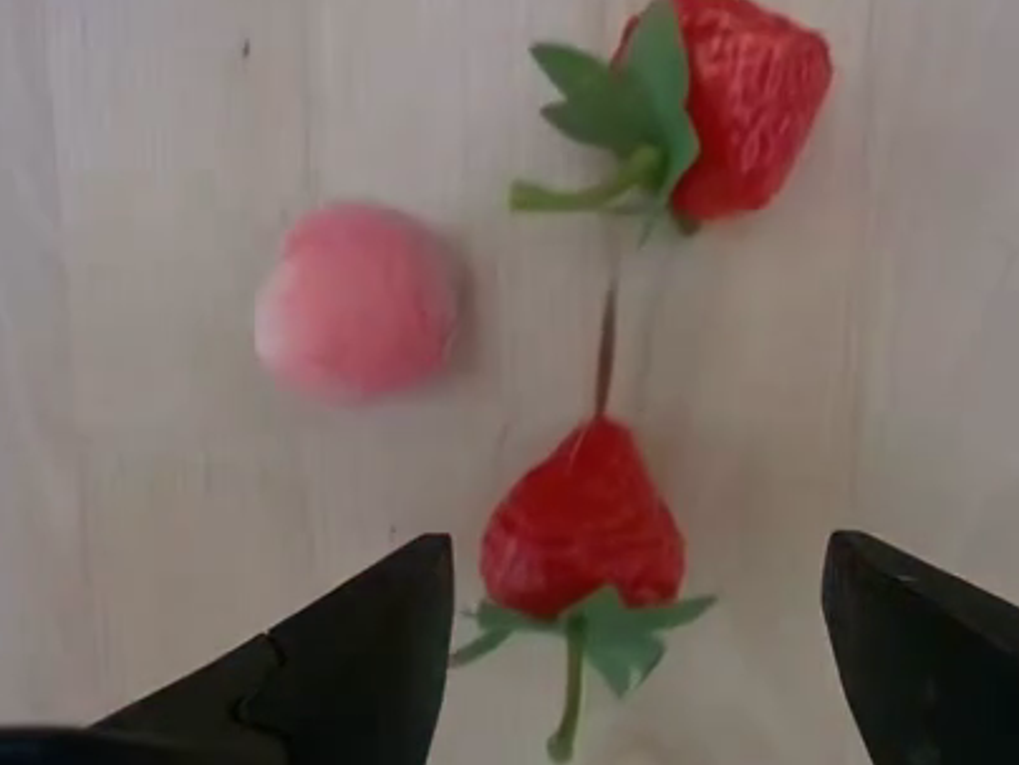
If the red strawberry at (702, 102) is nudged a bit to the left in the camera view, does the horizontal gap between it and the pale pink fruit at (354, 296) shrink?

yes

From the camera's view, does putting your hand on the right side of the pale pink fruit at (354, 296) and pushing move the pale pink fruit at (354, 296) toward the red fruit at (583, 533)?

no

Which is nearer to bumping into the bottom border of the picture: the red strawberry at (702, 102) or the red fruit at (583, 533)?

the red fruit

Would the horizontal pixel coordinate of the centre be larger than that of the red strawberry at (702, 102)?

no

